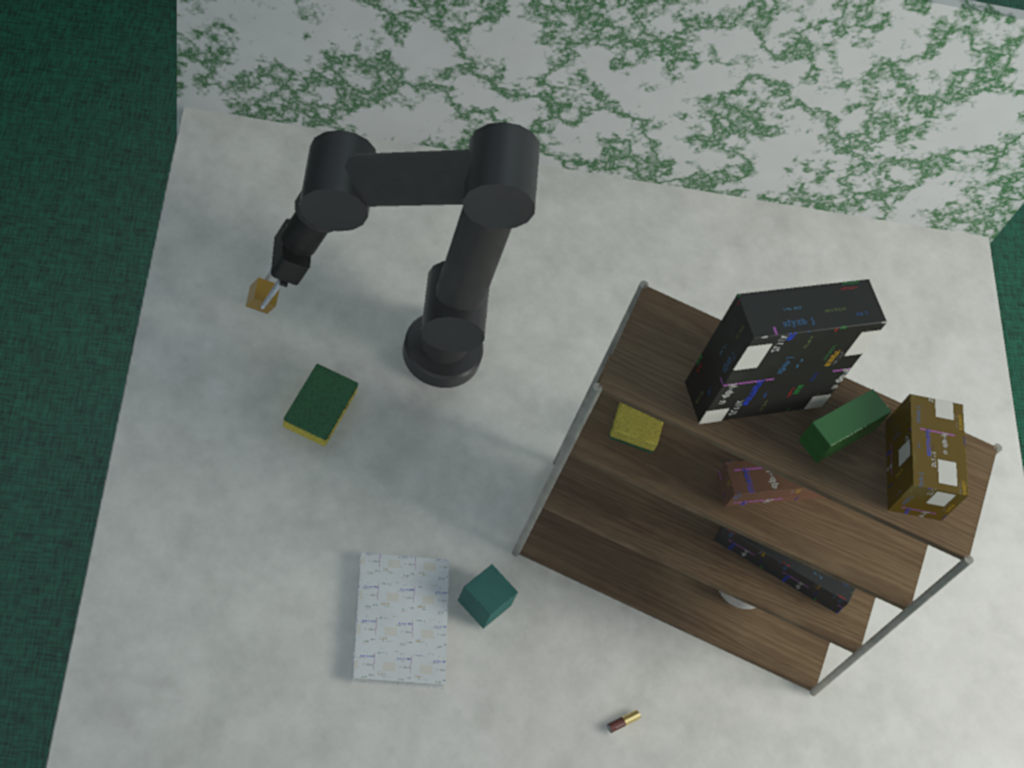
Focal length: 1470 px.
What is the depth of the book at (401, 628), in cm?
218.2
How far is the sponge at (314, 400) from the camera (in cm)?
225.0
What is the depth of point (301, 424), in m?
2.22
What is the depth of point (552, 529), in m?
2.23
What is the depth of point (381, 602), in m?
2.11
